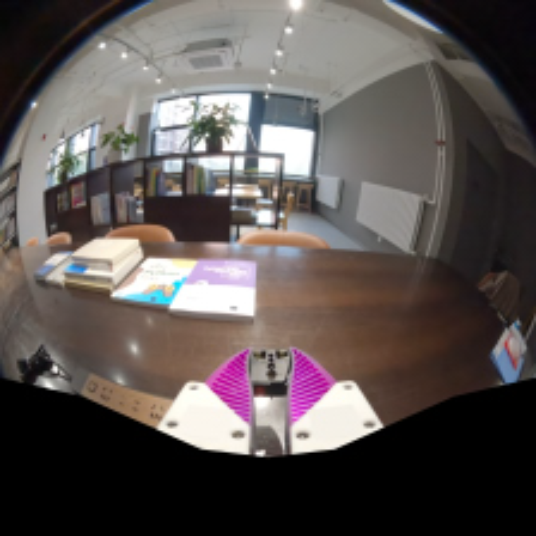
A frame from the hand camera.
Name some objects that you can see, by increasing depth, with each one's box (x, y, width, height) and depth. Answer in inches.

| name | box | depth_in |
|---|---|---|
| brown cardboard piece | [79, 373, 93, 55] | 7.8 |
| thick beige book | [72, 239, 69, 31] | 18.7 |
| purple and white book | [170, 261, 86, 60] | 20.2 |
| blue and yellow book | [112, 258, 84, 51] | 20.9 |
| brown chair | [105, 225, 70, 17] | 35.3 |
| brown chair | [237, 230, 93, 19] | 36.3 |
| green potted plant | [182, 100, 60, 53] | 54.5 |
| green potted plant | [100, 124, 39, 39] | 57.0 |
| dark wooden bookshelf | [43, 151, 242, 91] | 63.4 |
| white radiator | [357, 182, 67, 72] | 93.5 |
| white radiator | [316, 175, 26, 33] | 191.3 |
| brown chair | [297, 184, 16, 29] | 241.4 |

